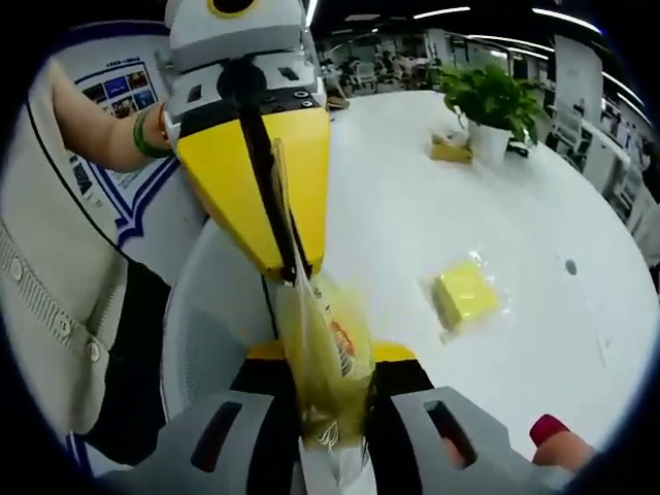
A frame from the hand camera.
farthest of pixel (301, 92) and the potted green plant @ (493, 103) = the potted green plant @ (493, 103)
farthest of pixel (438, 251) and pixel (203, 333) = pixel (438, 251)
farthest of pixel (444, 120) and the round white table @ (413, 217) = pixel (444, 120)
